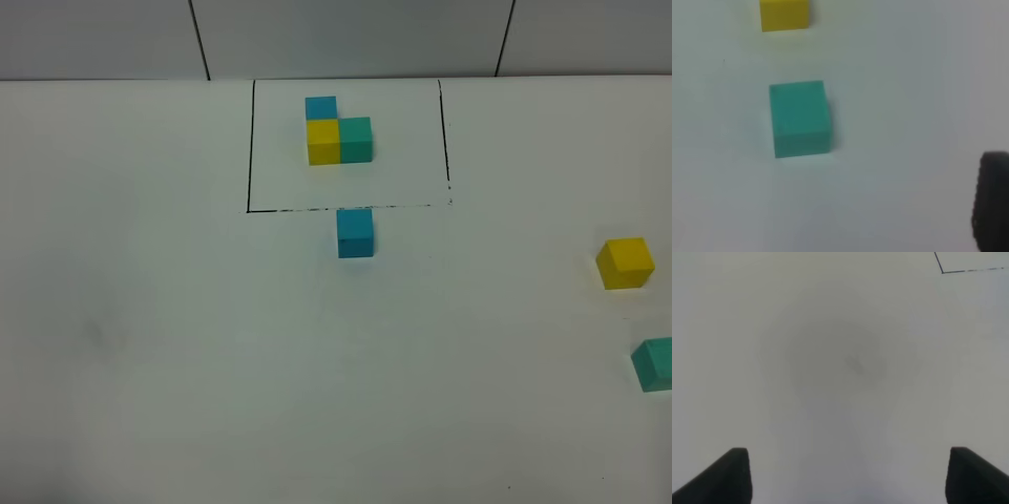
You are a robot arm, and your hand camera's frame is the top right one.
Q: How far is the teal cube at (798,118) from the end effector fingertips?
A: ~22.9 cm
